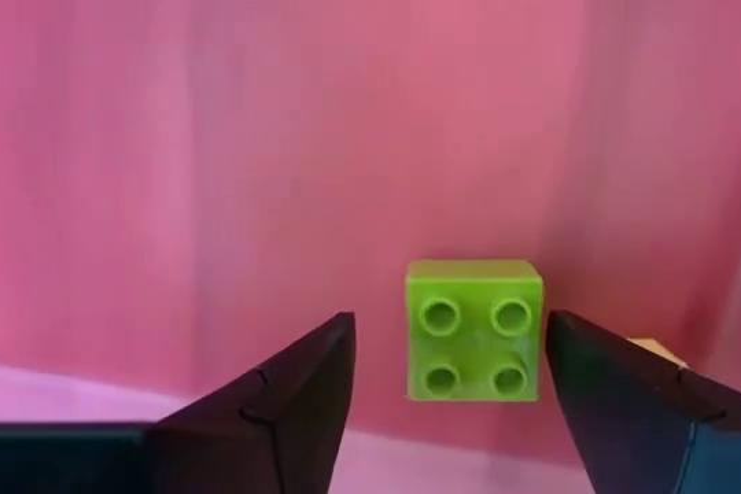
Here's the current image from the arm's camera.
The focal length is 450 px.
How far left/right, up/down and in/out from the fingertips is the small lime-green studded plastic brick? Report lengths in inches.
Right 0.2 inches; up 0.3 inches; back 0.0 inches.
